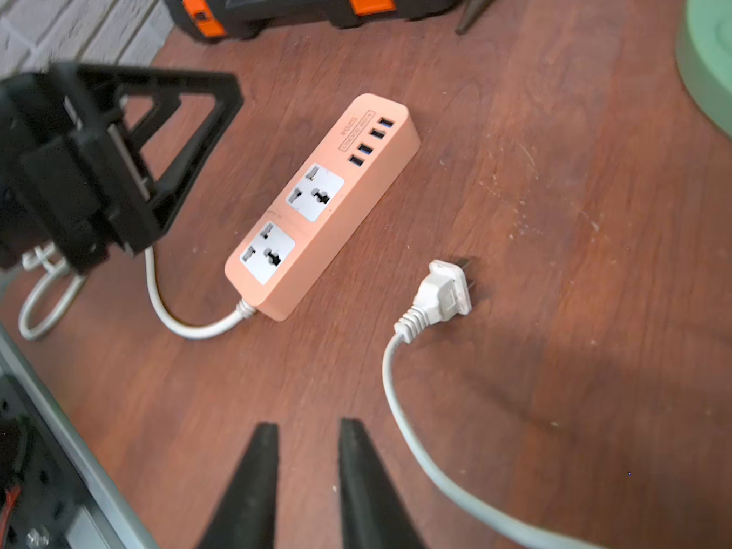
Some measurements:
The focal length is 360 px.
To be level with the salmon-pink rectangular power strip at pixel [294, 241], the gripper must still advance 14.8 cm.
Along the tool axis, the small white plug at pixel [442, 297] sits beyond the tool tip by 9.4 cm.
The side offset from the fingertips to the small white plug at pixel [442, 297] works out to 6.6 cm right.
Relative to the jaws, the side-to-side position of the salmon-pink rectangular power strip at pixel [294, 241] is 1.4 cm left.
